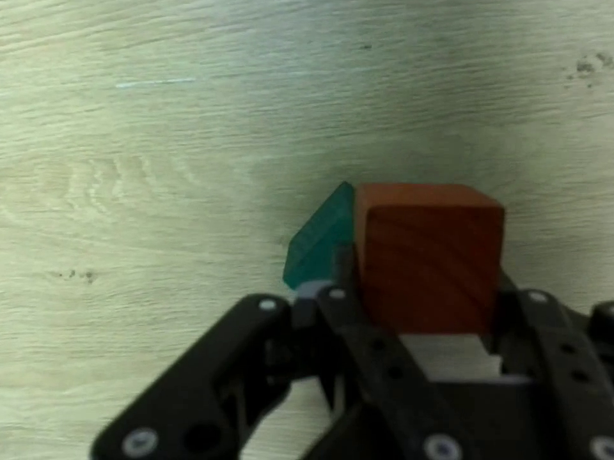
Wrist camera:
the spot at (41, 272) depth estimate = 0.295 m
estimated depth of the spot at (497, 164) = 0.255 m
nearest to cam (the spot at (501, 147)|the spot at (146, 354)) = the spot at (501, 147)
